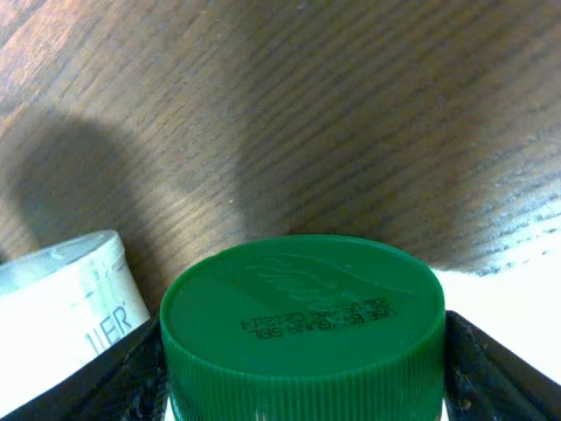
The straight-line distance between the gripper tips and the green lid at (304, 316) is 2.0 centimeters.
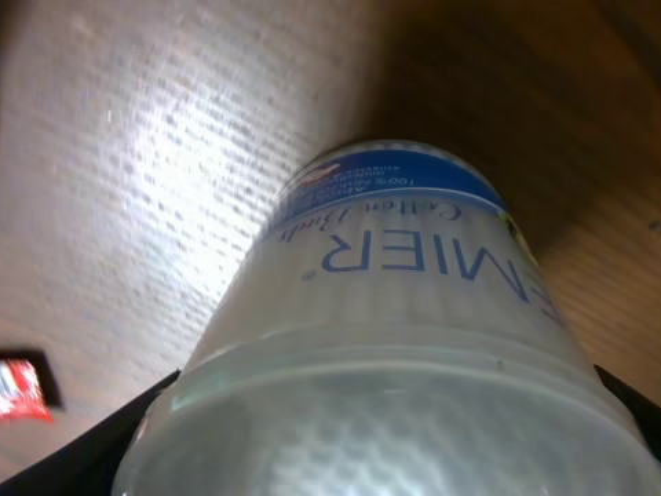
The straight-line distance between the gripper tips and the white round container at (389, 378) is 4.2 centimeters.
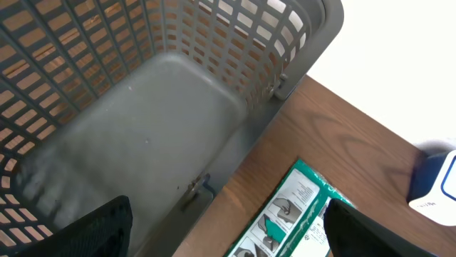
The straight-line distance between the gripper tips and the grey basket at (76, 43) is 33.7 centimeters.
